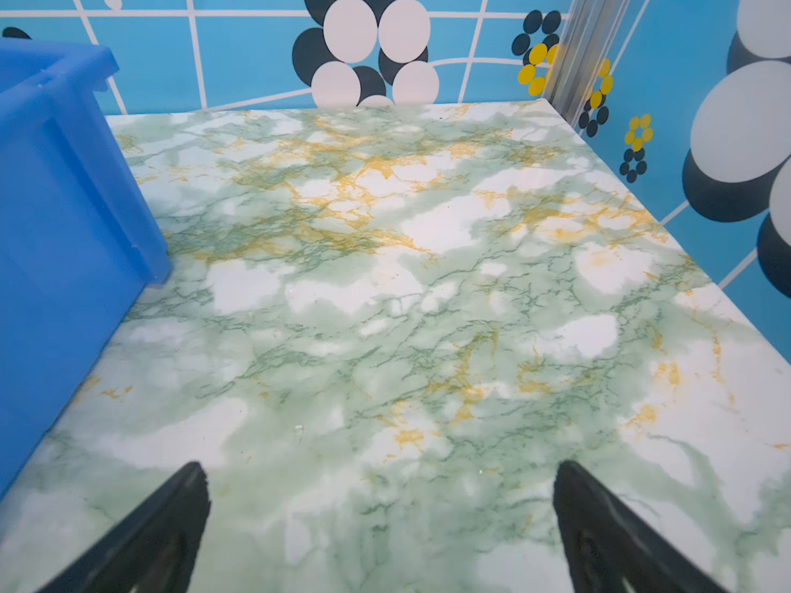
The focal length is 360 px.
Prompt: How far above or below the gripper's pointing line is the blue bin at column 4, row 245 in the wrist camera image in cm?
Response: 4 up

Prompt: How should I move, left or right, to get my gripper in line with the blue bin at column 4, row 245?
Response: left

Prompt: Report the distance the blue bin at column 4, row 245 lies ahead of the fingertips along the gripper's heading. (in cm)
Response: 6

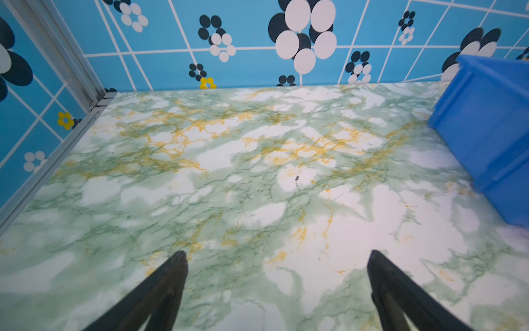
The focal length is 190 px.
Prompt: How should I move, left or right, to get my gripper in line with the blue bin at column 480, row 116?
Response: right

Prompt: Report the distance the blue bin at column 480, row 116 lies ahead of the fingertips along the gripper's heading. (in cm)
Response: 21

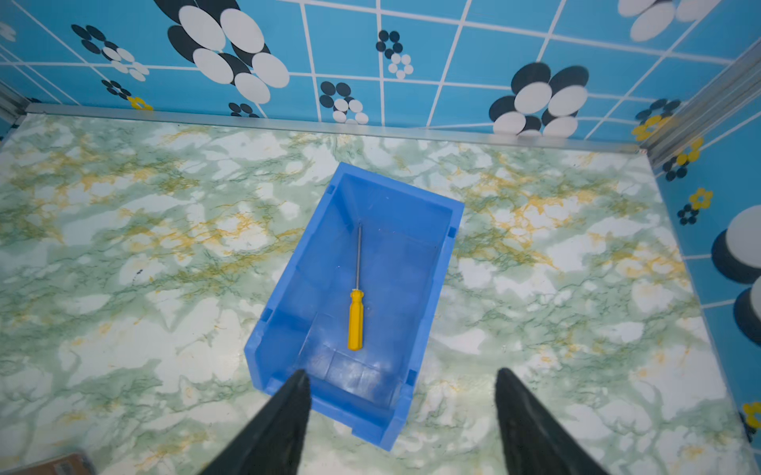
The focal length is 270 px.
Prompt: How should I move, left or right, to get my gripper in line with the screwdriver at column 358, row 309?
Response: left

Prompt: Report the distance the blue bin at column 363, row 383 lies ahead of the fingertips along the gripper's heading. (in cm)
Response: 16

